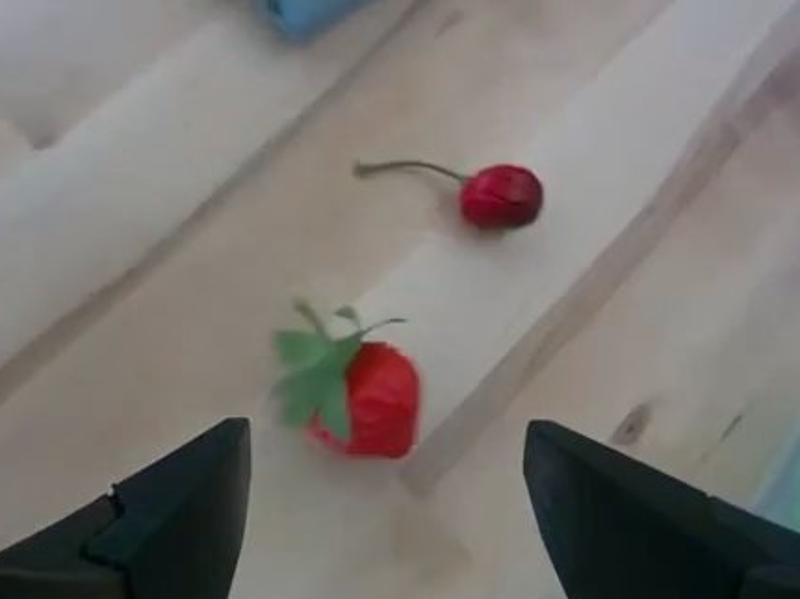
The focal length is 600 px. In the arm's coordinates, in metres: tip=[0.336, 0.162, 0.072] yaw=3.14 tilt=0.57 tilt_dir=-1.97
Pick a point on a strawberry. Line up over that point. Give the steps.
Strawberry: pixel (359, 394)
Spot straight below the gripper: (333, 446)
Error right in the picture ≈ 0.005 m
Error up in the picture ≈ 0.013 m
Picture right, in the arm's axes = (cos(yaw), sin(yaw)) = (cos(3.14), sin(3.14)) = (-1.000, 0.002)
Picture up, in the arm's axes = (-sin(yaw), cos(yaw)) = (-0.002, -1.000)
Move = error right × picture right + error up × picture up = 0.005 × (-1.000, 0.002) + 0.013 × (-0.002, -1.000) = (-0.005, -0.013) m
Target = tip + move = (0.336, 0.162) + (-0.005, -0.013) = (0.331, 0.149) m
Distance to move = √((-0.005)² + (-0.013)²) = 0.014 m
Lined up already (within 0.02 m)? 0.014 < 0.02, so yes
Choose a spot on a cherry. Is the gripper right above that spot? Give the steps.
Cherry: pixel (498, 195)
Spot straight below the gripper: (333, 446)
Error right in the picture ≈ 0.050 m
Error up in the picture ≈ 0.072 m
Picture right, in the arm's axes = (cos(yaw), sin(yaw)) = (cos(3.14), sin(3.14)) = (-1.000, 0.002)
Picture up, in the arm's axes = (-sin(yaw), cos(yaw)) = (-0.002, -1.000)
Move = error right × picture right + error up × picture up = 0.050 × (-1.000, 0.002) + 0.072 × (-0.002, -1.000) = (-0.050, -0.072) m
Target = tip + move = (0.336, 0.162) + (-0.050, -0.072) = (0.286, 0.090) m
Distance to move = √((-0.050)² + (-0.072)²) = 0.088 m
Lined up (within 0.02 m)? 0.088 ≥ 0.02, so no
